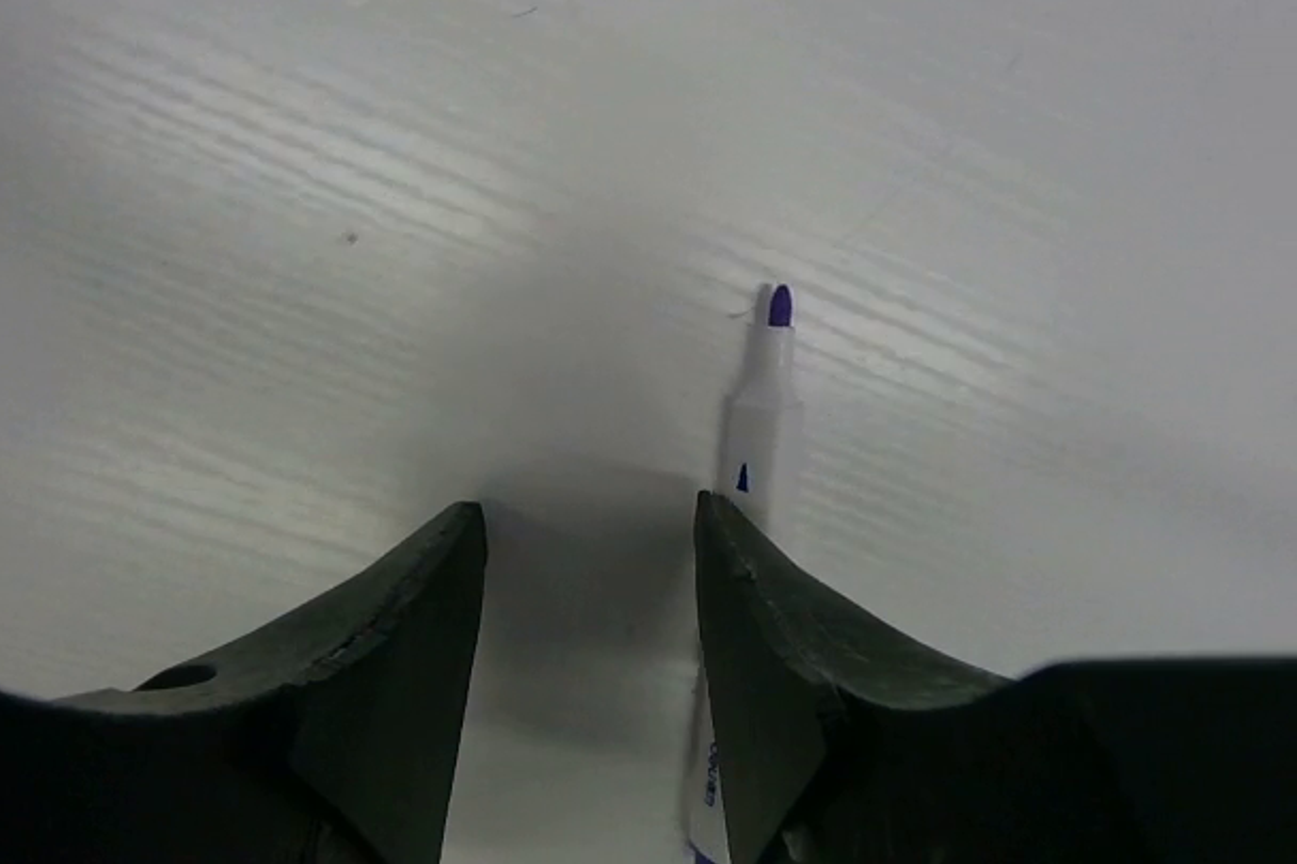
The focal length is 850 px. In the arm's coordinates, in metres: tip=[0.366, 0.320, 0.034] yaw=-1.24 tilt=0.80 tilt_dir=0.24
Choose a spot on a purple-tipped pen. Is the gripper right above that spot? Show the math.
Purple-tipped pen: pixel (781, 306)
Going straight down, the gripper lands at: (587, 514)
Offset right in the image ≈ 0.034 m
Offset up in the image ≈ 0.037 m
Image right, in the arm's axes = (cos(yaw), sin(yaw)) = (cos(-1.24), sin(-1.24)) = (0.325, -0.946)
Image up, in the arm's axes = (-sin(yaw), cos(yaw)) = (0.946, 0.325)
Move = offset right * image right + offset up * image up = 0.034 * (0.325, -0.946) + 0.037 * (0.946, 0.325) = (0.046, -0.020) m
Goal = tip + move = (0.366, 0.320) + (0.046, -0.020) = (0.412, 0.300) m
Length of the move = sqrt(0.046^2 + (-0.020)^2) = 0.050 m
Lined up (within 0.02 m)? 0.050 >= 0.02, so no
